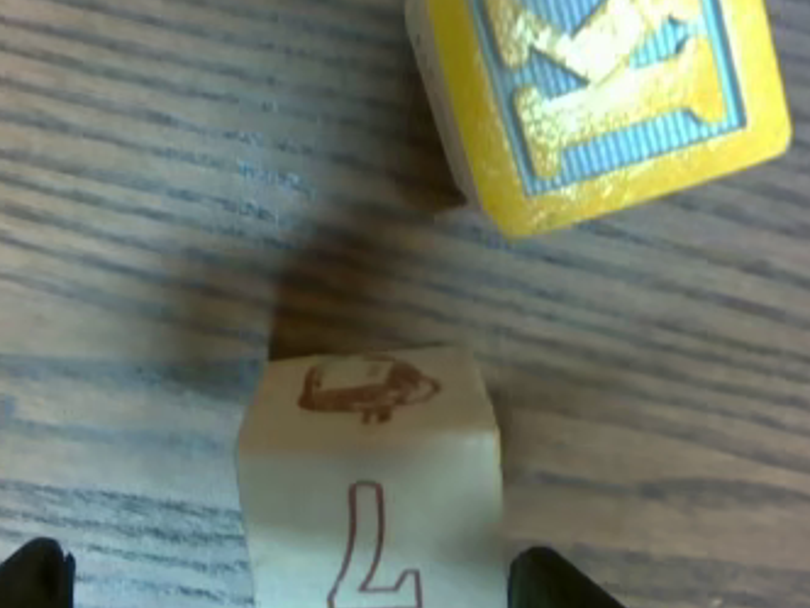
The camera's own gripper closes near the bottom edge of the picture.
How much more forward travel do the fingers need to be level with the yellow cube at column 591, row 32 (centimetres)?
0.7 cm.
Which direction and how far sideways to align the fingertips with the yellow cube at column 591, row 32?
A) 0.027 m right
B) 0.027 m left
A) 0.027 m right
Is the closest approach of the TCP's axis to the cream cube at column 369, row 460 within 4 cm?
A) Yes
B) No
A) Yes
